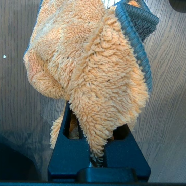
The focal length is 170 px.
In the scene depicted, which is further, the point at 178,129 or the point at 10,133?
the point at 178,129

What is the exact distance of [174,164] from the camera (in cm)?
58.7

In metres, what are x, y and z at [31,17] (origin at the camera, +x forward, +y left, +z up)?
(0.350, 0.137, 0.168)

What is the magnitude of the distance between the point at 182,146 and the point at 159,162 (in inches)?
3.60

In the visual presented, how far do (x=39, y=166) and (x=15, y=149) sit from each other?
0.10 m

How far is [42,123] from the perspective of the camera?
1.516 ft

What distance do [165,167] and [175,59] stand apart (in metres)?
0.38

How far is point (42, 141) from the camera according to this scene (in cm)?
48.9

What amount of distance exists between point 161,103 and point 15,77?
39.9cm

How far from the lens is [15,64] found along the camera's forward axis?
38.8cm

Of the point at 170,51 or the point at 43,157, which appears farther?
the point at 43,157

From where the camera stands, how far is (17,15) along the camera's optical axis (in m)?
0.35

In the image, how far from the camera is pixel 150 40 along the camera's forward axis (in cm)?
40.1

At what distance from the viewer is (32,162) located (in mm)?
513

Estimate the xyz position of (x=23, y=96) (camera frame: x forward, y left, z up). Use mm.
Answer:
(424, 187, -8)

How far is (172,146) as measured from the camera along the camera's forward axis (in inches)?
21.67
